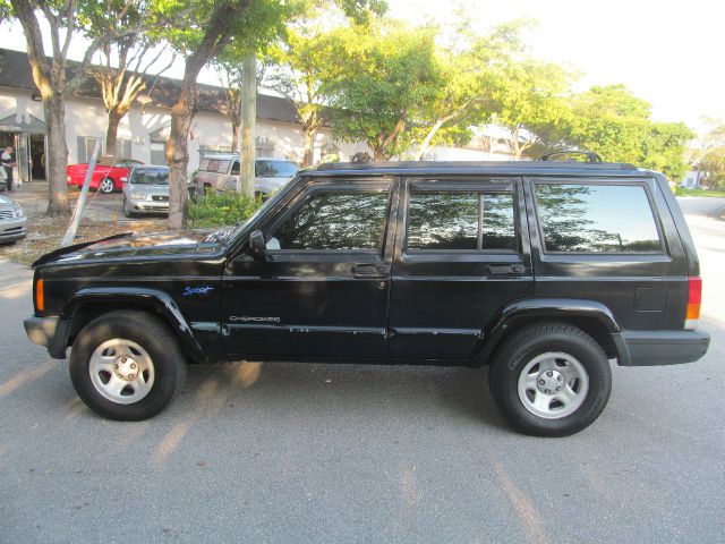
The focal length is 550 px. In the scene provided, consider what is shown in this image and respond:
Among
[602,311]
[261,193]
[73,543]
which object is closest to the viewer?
[73,543]

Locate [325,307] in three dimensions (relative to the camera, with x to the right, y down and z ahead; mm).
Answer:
(-249, 242, 3721)

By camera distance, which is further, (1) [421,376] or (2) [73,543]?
(1) [421,376]

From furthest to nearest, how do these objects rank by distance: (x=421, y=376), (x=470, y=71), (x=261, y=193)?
(x=470, y=71), (x=261, y=193), (x=421, y=376)

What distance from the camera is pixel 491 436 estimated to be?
3768mm

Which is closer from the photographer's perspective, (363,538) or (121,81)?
(363,538)

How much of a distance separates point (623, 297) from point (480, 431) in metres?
1.32

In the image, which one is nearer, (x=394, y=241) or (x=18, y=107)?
(x=394, y=241)

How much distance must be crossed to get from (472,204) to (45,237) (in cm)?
1085

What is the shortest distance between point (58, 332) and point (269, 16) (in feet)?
28.3

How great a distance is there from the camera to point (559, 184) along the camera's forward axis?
3.75m

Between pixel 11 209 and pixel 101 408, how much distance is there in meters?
8.67

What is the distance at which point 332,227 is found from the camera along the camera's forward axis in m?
3.80

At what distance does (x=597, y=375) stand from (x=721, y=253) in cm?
1250

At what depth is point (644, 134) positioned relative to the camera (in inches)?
1769

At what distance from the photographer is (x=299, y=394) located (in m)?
4.37

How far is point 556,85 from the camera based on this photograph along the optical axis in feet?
78.9

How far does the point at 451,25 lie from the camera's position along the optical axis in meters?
22.8

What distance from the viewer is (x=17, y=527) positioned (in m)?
2.72

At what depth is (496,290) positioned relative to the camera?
3.64 meters

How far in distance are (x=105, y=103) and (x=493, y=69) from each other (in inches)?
689

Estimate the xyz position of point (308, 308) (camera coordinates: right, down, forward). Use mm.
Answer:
(-365, 250, 3729)

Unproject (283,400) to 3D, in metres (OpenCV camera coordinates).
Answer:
(-0.61, 1.00, 4.27)
